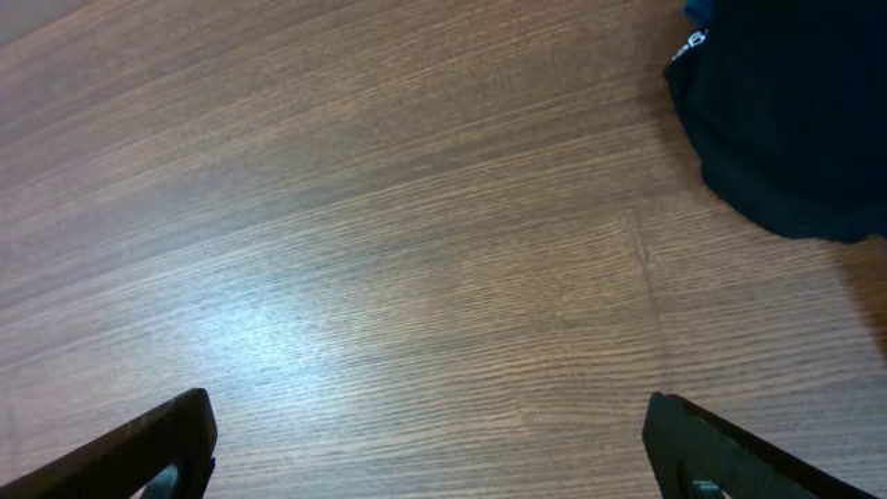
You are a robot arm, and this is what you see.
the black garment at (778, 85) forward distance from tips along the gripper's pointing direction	0.142 m
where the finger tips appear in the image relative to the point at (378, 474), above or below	above
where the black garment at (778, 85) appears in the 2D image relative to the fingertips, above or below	above
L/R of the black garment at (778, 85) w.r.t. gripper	right
